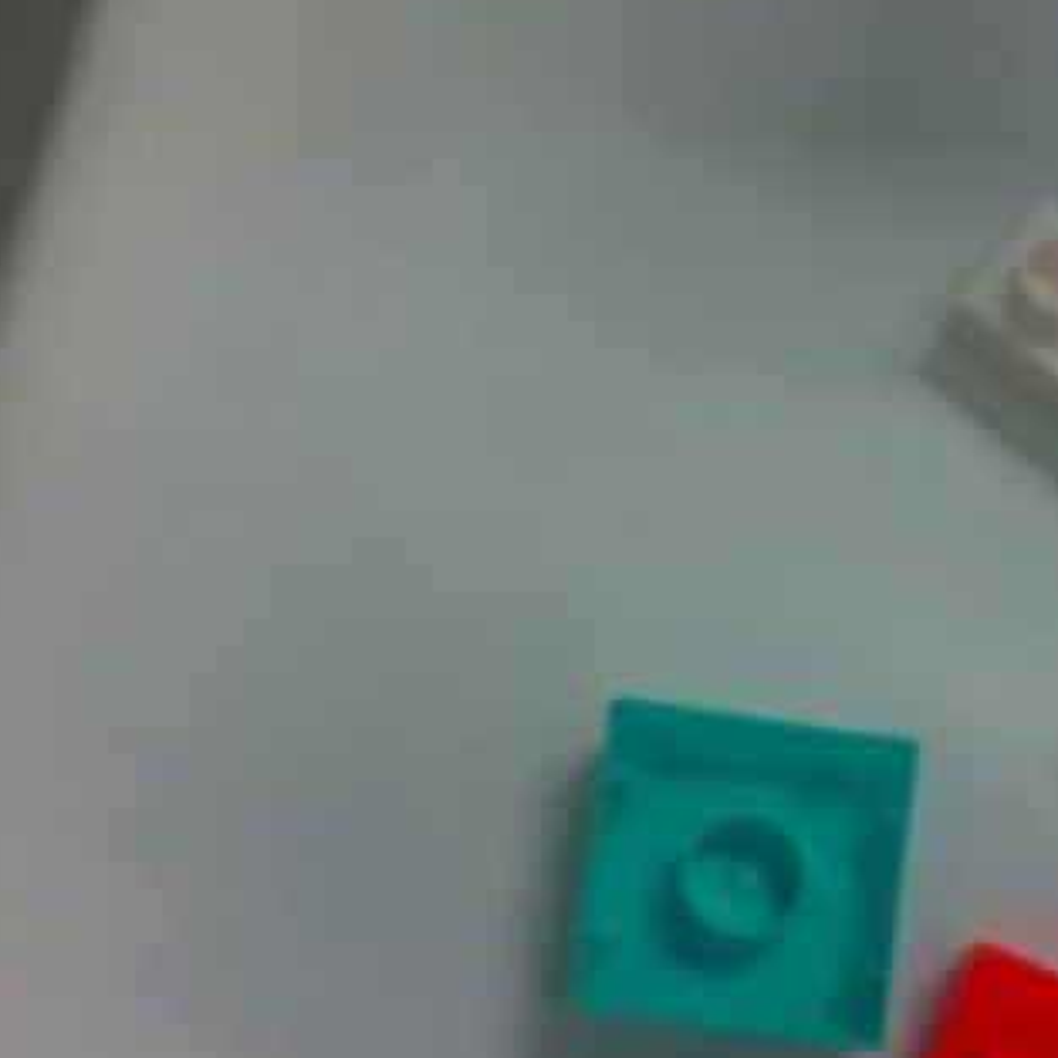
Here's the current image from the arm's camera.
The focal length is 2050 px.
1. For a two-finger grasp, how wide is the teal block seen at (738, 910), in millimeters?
approximately 31 mm
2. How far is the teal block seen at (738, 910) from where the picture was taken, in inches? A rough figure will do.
approximately 8 in
